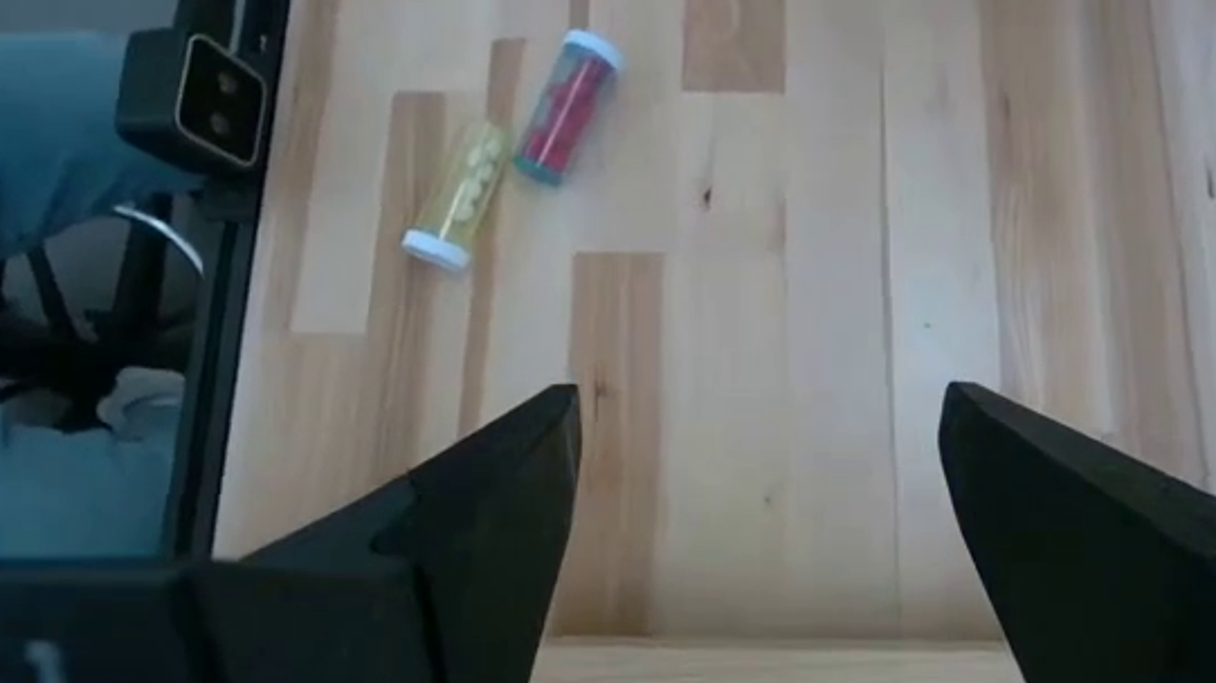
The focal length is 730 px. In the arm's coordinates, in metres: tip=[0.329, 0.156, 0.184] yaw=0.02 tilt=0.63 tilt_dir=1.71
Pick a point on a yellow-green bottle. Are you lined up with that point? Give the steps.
Yellow-green bottle: at (457, 192)
Spot straight below the gripper: (763, 464)
Offset right in the picture ≈ -0.124 m
Offset up in the picture ≈ 0.108 m
Picture right, in the arm's axes = (cos(yaw), sin(yaw)) = (cos(0.02), sin(0.02)) = (1.000, 0.020)
Picture up, in the arm's axes = (-sin(yaw), cos(yaw)) = (-0.020, 1.000)
Move = offset right · picture right + offset up · picture up = -0.124 · (1.000, 0.020) + 0.108 · (-0.020, 1.000) = (-0.126, 0.106) m
Target = tip + move = (0.329, 0.156) + (-0.126, 0.106) = (0.203, 0.262) m
Length of the move = √((-0.126)² + 0.106²) = 0.165 m
Lined up (within 0.02 m)? 0.165 ≥ 0.02, so no
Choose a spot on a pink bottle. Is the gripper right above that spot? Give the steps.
Pink bottle: at (563, 104)
Spot straight below the gripper: (763, 464)
Offset right in the picture ≈ -0.081 m
Offset up in the picture ≈ 0.146 m
Picture right, in the arm's axes = (cos(yaw), sin(yaw)) = (cos(0.02), sin(0.02)) = (1.000, 0.020)
Picture up, in the arm's axes = (-sin(yaw), cos(yaw)) = (-0.020, 1.000)
Move = offset right · picture right + offset up · picture up = -0.081 · (1.000, 0.020) + 0.146 · (-0.020, 1.000) = (-0.084, 0.144) m
Target = tip + move = (0.329, 0.156) + (-0.084, 0.144) = (0.245, 0.300) m
Length of the move = √((-0.084)² + 0.144²) = 0.167 m
Lined up (within 0.02 m)? 0.167 ≥ 0.02, so no
